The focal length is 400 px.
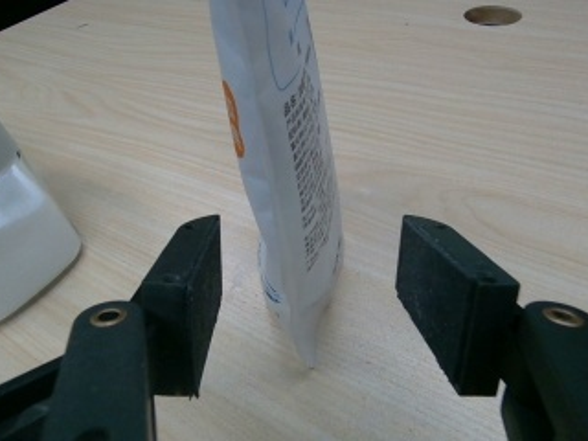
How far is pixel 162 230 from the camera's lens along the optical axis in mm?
225

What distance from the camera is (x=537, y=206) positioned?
214 millimetres

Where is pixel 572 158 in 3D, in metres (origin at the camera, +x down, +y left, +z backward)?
(-0.036, -0.161, -0.237)

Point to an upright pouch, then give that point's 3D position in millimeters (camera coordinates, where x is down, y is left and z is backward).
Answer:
[283,157], at (-15, 2, -94)

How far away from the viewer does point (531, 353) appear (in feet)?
0.21

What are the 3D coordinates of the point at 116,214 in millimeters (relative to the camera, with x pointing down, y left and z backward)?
(-4, 108, -238)

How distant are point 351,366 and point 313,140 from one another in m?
0.10

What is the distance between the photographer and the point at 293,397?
0.515 feet

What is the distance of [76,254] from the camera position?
0.21 metres

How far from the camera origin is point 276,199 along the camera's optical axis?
100mm

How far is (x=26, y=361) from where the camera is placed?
17.6 cm

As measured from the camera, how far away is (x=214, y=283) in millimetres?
91

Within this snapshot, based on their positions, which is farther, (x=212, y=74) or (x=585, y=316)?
(x=212, y=74)

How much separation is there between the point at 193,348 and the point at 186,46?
39.3 cm

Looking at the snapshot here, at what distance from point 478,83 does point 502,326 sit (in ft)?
0.91

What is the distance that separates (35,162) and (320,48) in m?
0.26

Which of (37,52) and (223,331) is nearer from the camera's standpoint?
(223,331)
